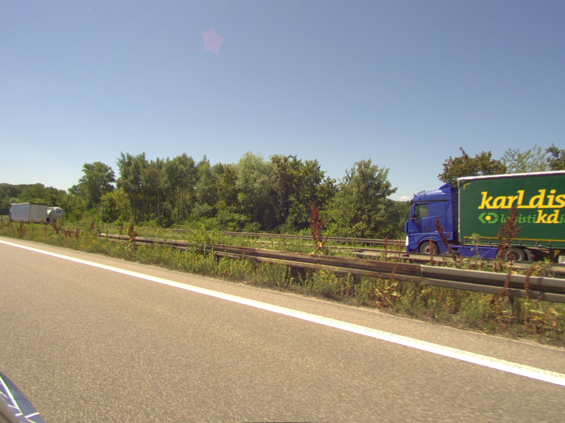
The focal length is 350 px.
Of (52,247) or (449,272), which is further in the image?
(52,247)

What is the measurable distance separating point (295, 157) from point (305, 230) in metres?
8.41

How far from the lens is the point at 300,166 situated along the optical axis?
38.9 m

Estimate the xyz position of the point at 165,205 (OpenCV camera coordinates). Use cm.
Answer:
(-1947, -104, 5874)

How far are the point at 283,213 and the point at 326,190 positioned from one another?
6916 millimetres

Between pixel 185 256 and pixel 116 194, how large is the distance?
71.5 m

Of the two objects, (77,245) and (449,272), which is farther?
(77,245)

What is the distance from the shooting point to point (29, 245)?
64.1 ft

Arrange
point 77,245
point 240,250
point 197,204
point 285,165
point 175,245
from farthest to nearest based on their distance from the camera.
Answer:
point 197,204 → point 285,165 → point 77,245 → point 175,245 → point 240,250

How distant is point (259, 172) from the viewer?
42.6 meters

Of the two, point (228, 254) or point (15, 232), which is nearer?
point (228, 254)

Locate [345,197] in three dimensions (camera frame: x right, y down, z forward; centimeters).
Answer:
(691, -152, 3881)

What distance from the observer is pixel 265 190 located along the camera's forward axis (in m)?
41.7

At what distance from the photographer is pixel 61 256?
543 inches

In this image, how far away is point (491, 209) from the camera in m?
16.3

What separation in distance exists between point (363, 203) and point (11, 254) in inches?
1029

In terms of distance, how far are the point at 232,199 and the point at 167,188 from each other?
48.3 ft

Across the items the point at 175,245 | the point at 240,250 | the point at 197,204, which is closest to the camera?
the point at 240,250

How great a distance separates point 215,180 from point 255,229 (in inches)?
689

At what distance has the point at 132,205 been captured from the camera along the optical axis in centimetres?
6823

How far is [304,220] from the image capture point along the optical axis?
38.8 meters

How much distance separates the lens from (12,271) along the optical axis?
975cm

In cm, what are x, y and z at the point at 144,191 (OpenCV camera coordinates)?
(-2632, -368, 6716)
